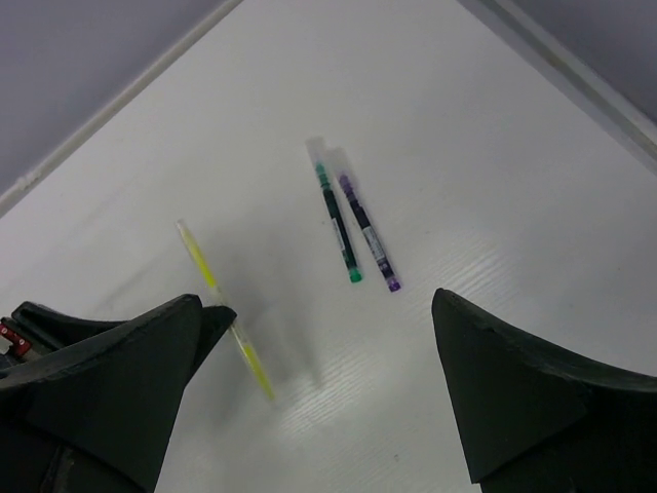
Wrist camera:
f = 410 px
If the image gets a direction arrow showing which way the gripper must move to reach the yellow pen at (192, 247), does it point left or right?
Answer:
left
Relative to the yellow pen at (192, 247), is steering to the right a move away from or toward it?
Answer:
away from
